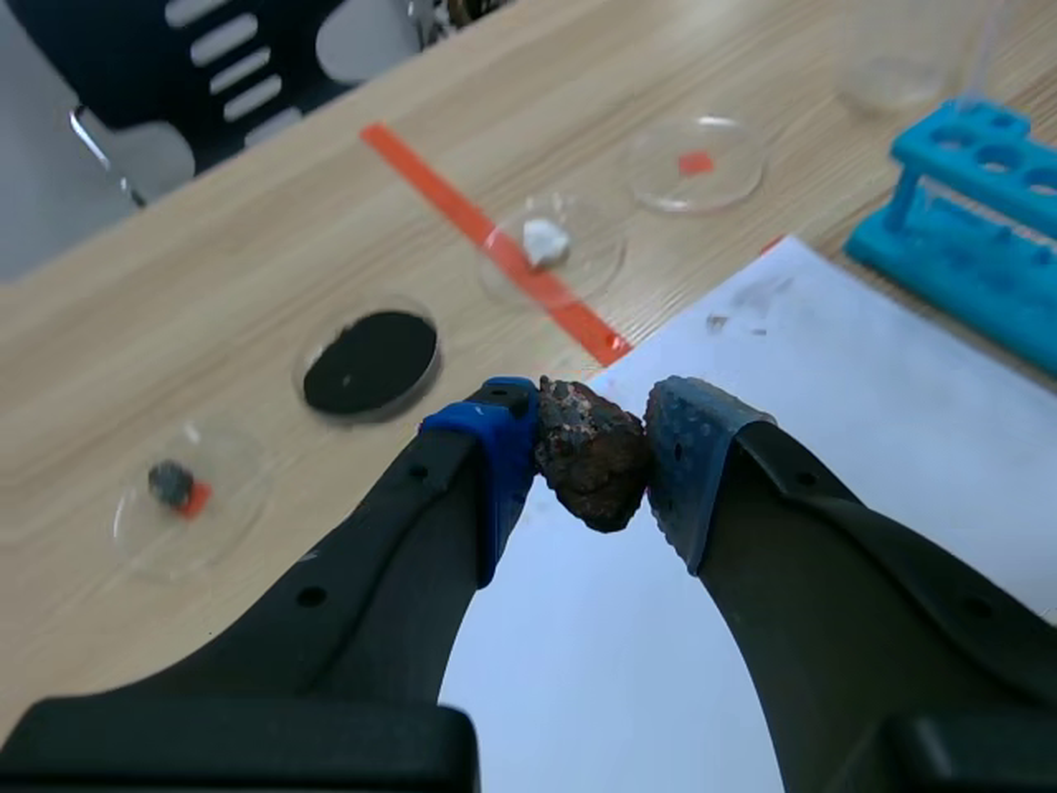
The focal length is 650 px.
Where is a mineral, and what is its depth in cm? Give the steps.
Position in the image: (590, 474)
Endpoints: (589, 526), (597, 393)
Apparent size = √((597 - 589)² + (526 - 393)²) = 133 px
Actual size ≈ 2.9 cm
Distance from the camera = focal length × actual size / apparent size = 650 × 2.9 / 133 = 14.2 cm
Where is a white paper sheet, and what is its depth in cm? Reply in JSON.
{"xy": [857, 430], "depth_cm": 30.3}
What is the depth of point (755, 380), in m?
0.328
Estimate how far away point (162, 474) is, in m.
0.342
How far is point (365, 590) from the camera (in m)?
0.077
